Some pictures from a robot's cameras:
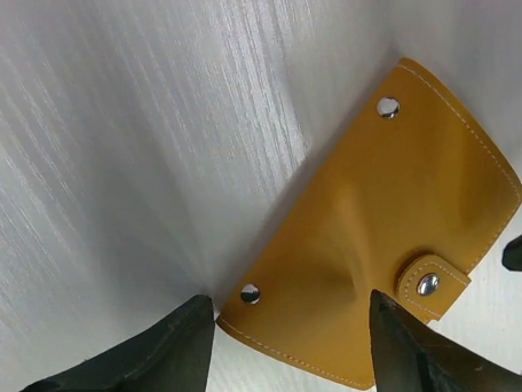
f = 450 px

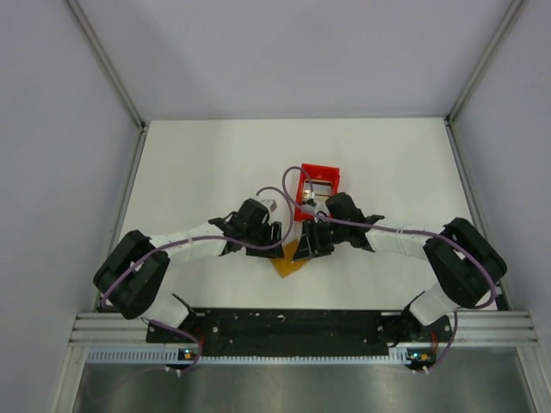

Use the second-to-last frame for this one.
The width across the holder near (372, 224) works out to 10.5 cm.
